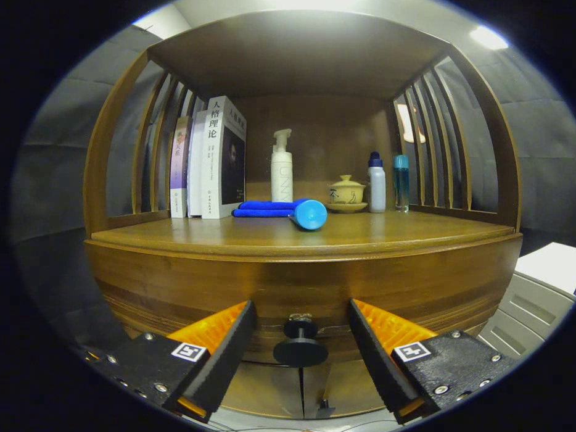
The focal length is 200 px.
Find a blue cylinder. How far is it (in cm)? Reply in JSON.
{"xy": [310, 214], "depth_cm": 21.3}
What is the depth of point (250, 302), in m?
0.140
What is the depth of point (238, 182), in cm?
43.0
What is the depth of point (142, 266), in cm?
14.3
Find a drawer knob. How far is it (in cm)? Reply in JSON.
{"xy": [300, 345], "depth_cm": 10.5}
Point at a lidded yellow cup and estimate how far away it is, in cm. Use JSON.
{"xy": [346, 193], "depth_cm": 38.0}
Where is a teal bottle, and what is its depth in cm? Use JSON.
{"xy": [401, 182], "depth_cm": 40.9}
